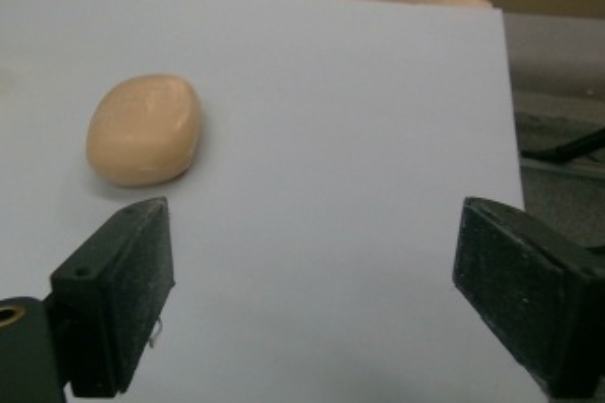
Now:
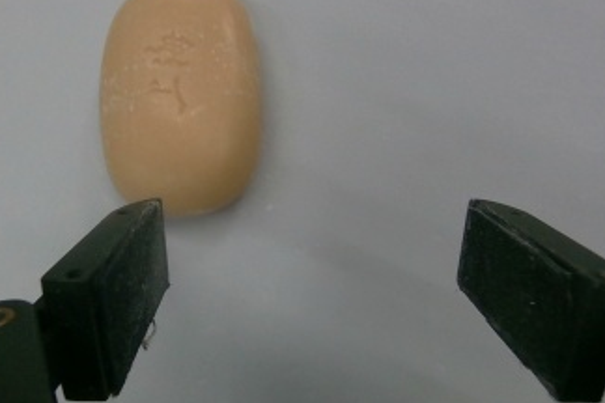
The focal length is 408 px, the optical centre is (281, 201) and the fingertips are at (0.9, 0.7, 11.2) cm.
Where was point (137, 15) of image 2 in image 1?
[122, 87]
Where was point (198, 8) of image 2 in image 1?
[164, 80]
